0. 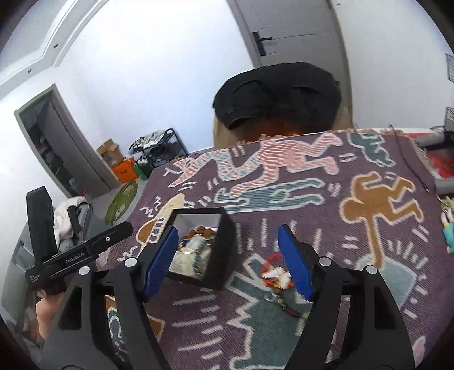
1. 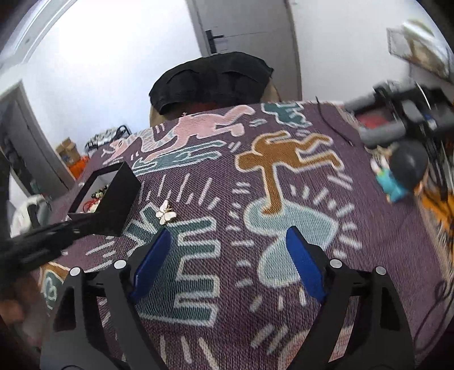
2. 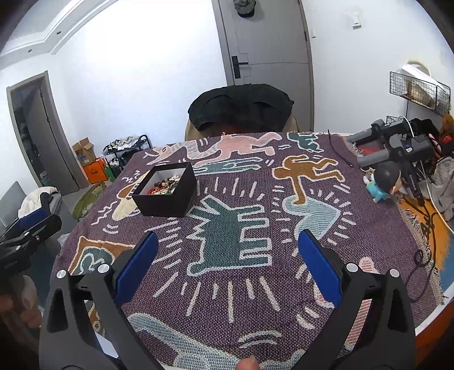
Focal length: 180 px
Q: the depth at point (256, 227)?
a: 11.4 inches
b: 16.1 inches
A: a: 11.4 inches
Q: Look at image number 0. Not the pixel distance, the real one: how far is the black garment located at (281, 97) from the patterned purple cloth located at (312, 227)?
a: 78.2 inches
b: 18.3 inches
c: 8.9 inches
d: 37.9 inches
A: b: 18.3 inches
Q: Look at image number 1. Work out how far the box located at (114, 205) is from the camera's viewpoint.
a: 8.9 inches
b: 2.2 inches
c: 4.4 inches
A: a: 8.9 inches
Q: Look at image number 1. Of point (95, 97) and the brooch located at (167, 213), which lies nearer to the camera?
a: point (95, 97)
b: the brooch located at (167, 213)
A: b: the brooch located at (167, 213)
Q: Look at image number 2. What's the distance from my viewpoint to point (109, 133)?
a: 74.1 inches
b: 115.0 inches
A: a: 74.1 inches
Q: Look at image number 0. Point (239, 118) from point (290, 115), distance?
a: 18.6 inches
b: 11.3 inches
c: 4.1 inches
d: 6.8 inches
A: d: 6.8 inches
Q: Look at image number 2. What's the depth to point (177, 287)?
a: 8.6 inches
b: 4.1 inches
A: a: 8.6 inches
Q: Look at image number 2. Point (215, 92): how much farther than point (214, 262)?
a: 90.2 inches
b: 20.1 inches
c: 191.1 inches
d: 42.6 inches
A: b: 20.1 inches
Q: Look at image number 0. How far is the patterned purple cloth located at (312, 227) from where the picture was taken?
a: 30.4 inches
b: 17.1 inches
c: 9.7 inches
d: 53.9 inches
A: c: 9.7 inches
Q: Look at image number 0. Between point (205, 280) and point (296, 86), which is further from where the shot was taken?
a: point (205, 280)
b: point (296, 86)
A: b: point (296, 86)
